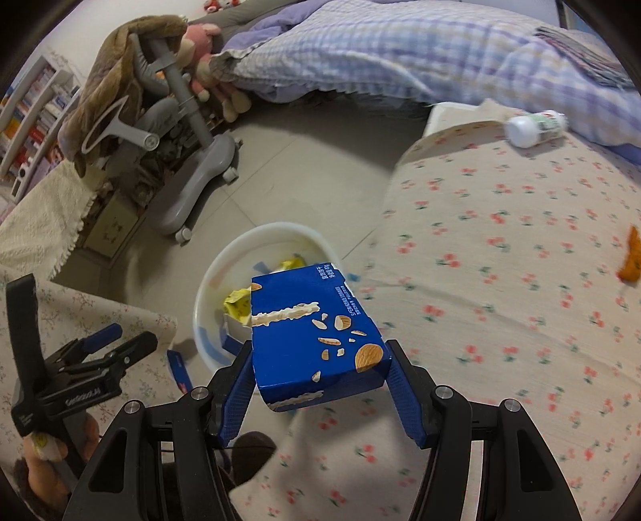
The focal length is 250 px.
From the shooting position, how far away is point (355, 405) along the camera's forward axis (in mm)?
163

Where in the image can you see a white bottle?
[537, 128]

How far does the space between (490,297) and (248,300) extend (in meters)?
0.249

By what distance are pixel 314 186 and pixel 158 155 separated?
116.6 centimetres

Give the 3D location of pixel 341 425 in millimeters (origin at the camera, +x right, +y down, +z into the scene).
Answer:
(14, 106, 161)

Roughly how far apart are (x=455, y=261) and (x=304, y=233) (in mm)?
154

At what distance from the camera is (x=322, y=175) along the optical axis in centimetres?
73.6

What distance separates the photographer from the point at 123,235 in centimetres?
119.7

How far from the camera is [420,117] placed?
26.93 inches

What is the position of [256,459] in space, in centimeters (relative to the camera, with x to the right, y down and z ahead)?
(-13.7, 36.5, 39.9)

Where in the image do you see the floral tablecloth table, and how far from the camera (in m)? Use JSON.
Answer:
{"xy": [501, 261], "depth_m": 0.154}

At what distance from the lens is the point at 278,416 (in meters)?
0.488

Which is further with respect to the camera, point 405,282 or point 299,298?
point 405,282

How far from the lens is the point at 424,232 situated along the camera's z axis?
0.197 m

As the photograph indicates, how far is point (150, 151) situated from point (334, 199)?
49.77 inches

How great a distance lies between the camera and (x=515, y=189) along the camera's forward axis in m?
0.168

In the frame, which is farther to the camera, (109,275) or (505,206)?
(109,275)

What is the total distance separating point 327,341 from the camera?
0.103m

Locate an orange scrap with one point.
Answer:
(631,261)

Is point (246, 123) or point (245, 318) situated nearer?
point (245, 318)
